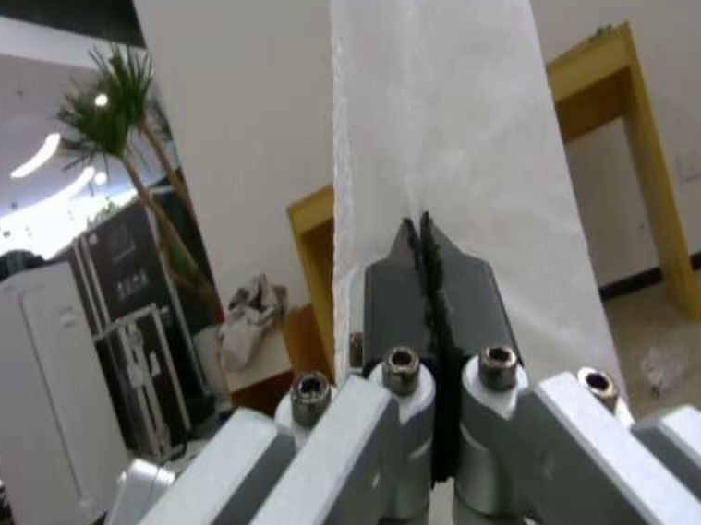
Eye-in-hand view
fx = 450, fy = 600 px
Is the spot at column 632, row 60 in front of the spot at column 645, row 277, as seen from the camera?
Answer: Yes
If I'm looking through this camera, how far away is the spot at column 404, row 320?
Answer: 0.11 meters
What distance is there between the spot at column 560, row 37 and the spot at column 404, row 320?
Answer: 2.19 meters
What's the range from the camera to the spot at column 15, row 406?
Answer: 2.33 meters
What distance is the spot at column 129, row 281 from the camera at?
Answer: 3.33 meters
